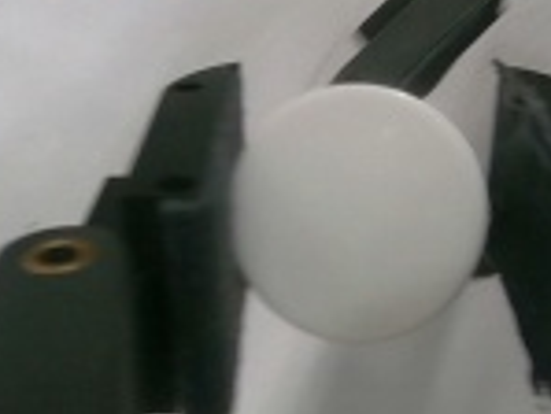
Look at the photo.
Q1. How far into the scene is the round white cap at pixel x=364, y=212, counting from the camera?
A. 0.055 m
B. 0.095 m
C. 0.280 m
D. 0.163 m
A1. B.

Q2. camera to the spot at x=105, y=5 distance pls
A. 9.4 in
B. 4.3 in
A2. A.

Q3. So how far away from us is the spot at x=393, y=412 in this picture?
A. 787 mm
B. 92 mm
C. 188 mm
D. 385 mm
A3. C.

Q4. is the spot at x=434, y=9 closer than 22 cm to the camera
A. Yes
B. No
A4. A.

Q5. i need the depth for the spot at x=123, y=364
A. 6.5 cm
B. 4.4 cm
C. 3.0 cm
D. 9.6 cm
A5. A.

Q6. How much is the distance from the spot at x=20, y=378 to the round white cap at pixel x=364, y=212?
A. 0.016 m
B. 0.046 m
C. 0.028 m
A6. B.

